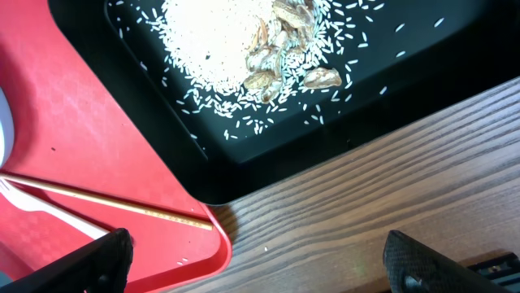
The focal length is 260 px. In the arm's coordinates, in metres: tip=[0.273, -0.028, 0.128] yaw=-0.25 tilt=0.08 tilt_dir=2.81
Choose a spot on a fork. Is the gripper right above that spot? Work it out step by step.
Fork: at (26, 202)
Going straight down, the gripper lands at: (272, 121)
Offset right in the image ≈ -0.266 m
Offset up in the image ≈ -0.103 m
Image right, in the arm's axes = (cos(yaw), sin(yaw)) = (cos(-0.25), sin(-0.25)) = (0.969, -0.247)
Image up, in the arm's axes = (-sin(yaw), cos(yaw)) = (0.247, 0.969)
Move = offset right × image right + offset up × image up = -0.266 × (0.969, -0.247) + (-0.103) × (0.247, 0.969) = (-0.283, -0.034) m
New position = tip + move = (0.273, -0.028) + (-0.283, -0.034) = (-0.010, -0.062) m
Distance to move = √((-0.283)² + (-0.034)²) = 0.285 m
Lined up (within 0.02 m)? 0.285 ≥ 0.02, so no
